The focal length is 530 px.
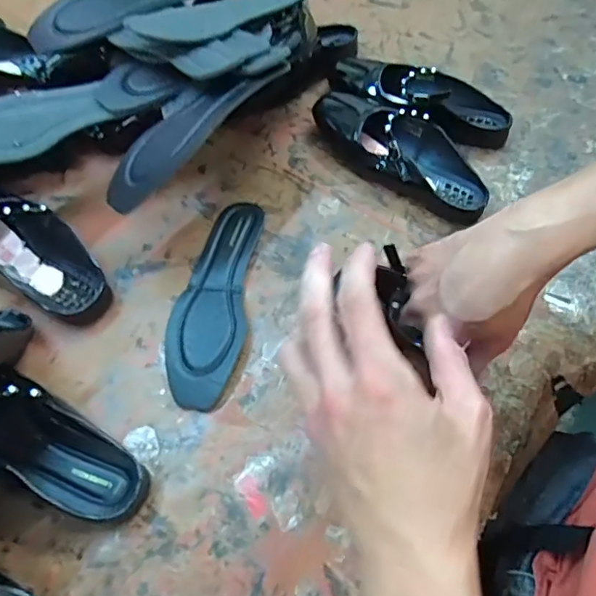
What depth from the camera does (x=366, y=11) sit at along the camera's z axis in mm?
754

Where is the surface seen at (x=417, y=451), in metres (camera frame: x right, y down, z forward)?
(0.054, 0.068, 0.234)

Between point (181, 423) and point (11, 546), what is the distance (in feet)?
0.492

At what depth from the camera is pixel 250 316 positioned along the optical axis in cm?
53.7

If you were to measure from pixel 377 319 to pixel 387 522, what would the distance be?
9.1 cm

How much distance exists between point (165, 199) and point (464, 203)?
1.112 ft

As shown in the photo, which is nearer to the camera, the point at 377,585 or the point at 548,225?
the point at 377,585

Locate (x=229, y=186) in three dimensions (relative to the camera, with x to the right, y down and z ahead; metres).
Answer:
(-0.077, -0.131, 0.624)

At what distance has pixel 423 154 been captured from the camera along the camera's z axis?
1.867 ft

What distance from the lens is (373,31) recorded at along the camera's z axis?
2.370 feet

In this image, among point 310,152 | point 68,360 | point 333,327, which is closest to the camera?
point 333,327

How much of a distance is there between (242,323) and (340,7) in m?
0.536

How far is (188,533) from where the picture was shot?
1.473ft

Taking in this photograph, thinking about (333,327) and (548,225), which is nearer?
(333,327)

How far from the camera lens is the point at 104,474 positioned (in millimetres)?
467

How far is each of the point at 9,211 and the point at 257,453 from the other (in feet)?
1.080

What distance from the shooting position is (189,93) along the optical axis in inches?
21.61

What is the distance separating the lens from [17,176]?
0.646 metres

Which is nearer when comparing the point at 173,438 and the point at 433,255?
the point at 433,255

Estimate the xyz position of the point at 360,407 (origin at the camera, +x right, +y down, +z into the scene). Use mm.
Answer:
(30, 50, 247)

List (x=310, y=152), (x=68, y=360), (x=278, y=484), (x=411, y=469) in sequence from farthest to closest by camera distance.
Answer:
(x=310, y=152), (x=68, y=360), (x=278, y=484), (x=411, y=469)

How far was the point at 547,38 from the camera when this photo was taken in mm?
681

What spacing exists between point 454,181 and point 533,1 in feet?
1.281
